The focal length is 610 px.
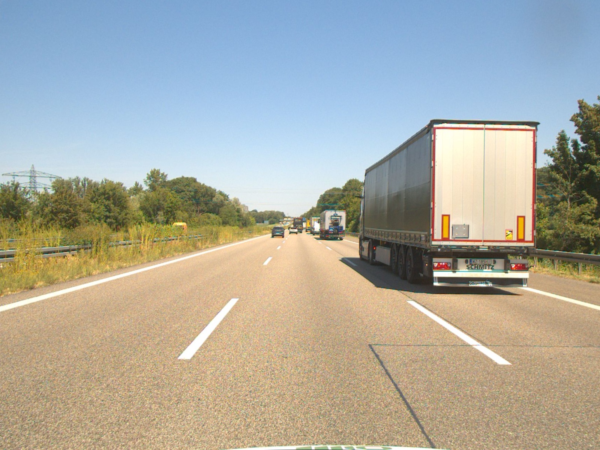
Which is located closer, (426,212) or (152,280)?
(426,212)

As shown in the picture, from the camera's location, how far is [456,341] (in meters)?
8.40

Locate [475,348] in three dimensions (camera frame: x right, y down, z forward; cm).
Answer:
(232, 156, 798)

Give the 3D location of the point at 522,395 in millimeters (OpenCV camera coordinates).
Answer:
(2105, 1536, 5688)

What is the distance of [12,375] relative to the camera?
6373 millimetres

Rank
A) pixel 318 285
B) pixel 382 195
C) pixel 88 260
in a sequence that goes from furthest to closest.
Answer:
pixel 382 195 > pixel 88 260 > pixel 318 285

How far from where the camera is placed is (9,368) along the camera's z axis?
6.65 m

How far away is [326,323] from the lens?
10096mm

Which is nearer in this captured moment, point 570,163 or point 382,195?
point 382,195

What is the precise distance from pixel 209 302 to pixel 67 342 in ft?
14.9

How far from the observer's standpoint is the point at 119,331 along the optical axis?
354 inches

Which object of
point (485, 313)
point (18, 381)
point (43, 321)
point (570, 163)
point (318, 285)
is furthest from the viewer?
point (570, 163)

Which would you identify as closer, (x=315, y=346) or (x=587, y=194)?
(x=315, y=346)

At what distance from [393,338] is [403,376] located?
91.5 inches

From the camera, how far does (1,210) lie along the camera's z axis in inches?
2620

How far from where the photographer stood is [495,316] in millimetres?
11031

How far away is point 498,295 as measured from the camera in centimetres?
1454

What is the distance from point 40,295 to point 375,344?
845 centimetres

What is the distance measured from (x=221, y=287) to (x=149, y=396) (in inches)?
398

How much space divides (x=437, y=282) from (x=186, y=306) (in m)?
6.79

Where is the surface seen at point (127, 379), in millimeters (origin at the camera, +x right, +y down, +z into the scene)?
(-1764, 1506, 6239)

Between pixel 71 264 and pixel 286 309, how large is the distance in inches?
405

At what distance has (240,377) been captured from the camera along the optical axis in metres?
6.27
